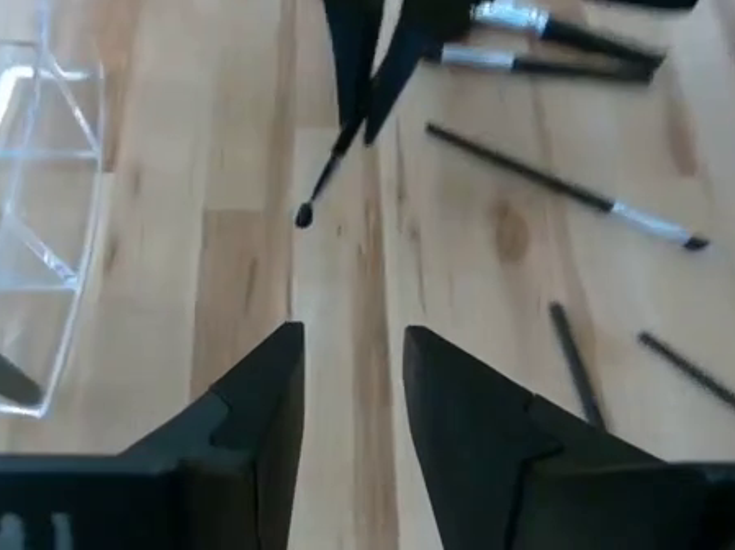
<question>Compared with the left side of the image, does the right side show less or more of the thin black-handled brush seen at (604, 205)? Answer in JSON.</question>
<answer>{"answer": "more"}</answer>
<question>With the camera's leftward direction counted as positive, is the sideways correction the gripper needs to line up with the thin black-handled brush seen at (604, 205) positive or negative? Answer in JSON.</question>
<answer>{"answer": "negative"}</answer>
